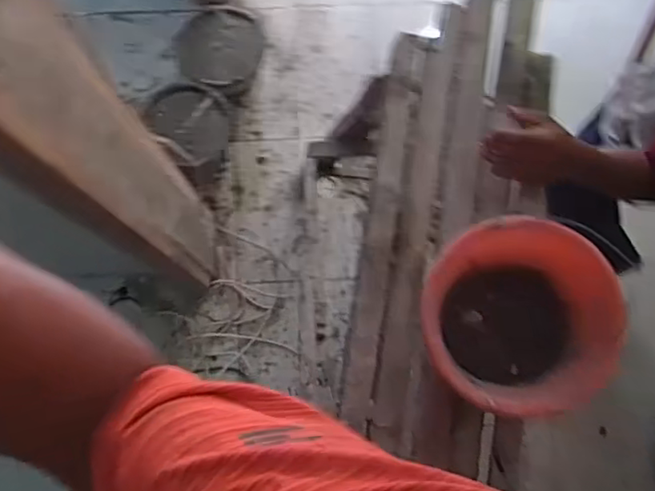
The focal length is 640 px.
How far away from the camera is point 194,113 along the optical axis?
1898 millimetres

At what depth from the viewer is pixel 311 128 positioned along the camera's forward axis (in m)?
2.167

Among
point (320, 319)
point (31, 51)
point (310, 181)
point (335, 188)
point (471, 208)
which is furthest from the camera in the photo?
point (335, 188)

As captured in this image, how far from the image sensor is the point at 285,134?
7.280ft

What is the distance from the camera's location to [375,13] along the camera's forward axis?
6.591ft

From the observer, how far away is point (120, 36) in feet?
7.496

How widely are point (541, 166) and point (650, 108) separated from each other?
0.393m

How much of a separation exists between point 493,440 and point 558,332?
0.179 metres

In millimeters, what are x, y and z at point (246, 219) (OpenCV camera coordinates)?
(-272, -87, 2144)

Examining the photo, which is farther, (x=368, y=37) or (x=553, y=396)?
(x=368, y=37)

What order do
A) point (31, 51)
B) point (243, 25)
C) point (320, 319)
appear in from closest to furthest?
point (31, 51) → point (320, 319) → point (243, 25)

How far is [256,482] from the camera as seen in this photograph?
0.921 feet

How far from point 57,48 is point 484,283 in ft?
2.142

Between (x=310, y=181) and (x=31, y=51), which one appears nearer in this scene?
(x=31, y=51)

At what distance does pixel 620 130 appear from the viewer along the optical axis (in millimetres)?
1408

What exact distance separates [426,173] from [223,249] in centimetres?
115.1

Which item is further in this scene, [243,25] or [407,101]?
[243,25]

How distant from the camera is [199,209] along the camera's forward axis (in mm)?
1735

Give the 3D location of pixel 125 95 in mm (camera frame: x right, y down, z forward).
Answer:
(-707, -525, 2240)

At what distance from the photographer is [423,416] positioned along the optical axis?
0.932 m

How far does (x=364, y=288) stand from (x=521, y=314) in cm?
22.4

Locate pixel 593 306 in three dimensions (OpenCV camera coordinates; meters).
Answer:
(0.341, 0.079, 0.821)

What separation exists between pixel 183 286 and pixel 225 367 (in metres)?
0.300
